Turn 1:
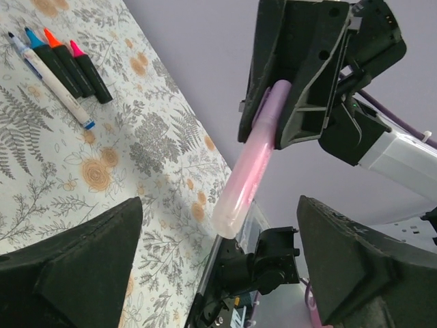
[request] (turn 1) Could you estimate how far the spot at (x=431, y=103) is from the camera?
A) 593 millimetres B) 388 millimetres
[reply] A
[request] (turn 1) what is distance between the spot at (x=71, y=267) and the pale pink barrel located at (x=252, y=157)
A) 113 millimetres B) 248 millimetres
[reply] A
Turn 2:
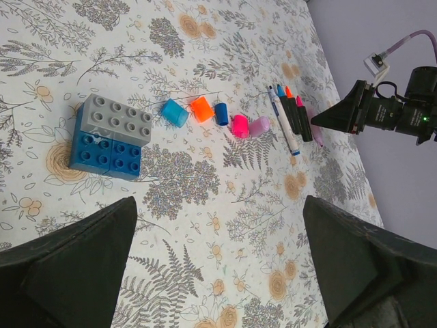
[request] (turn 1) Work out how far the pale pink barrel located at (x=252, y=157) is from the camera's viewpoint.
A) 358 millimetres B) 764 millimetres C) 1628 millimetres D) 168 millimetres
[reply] D
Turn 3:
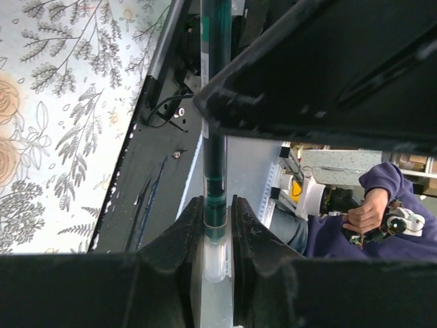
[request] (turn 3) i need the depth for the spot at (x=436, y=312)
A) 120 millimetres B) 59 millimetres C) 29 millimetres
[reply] C
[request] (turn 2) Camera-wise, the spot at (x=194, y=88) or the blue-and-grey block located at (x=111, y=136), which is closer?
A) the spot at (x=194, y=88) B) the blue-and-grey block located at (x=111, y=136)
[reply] B
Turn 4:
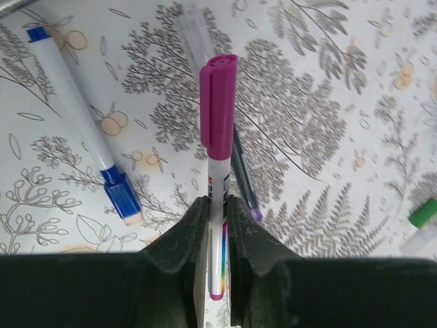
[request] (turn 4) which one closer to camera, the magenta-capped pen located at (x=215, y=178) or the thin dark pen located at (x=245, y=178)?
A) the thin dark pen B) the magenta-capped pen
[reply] B
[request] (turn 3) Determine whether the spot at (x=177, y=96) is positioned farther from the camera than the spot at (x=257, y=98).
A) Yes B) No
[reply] A
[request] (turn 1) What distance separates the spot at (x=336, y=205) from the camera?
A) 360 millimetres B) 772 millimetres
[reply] B
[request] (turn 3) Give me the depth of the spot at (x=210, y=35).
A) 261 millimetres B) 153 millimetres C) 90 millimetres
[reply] C
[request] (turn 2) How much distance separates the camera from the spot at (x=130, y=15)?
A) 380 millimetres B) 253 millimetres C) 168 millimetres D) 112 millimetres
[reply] A
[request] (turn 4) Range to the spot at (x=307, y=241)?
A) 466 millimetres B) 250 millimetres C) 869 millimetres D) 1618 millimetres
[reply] B
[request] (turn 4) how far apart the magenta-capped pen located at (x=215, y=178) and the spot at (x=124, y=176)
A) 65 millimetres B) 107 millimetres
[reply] A
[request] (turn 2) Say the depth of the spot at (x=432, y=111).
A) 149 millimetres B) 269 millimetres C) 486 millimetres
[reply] C
